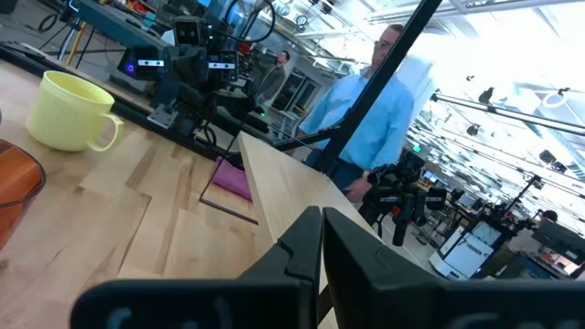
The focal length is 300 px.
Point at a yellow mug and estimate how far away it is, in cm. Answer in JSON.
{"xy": [71, 105], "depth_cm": 39.0}
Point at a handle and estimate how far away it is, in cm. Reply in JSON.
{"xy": [108, 115], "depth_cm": 44.8}
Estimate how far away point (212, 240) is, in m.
0.441
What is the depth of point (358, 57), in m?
4.295
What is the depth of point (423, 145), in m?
4.315
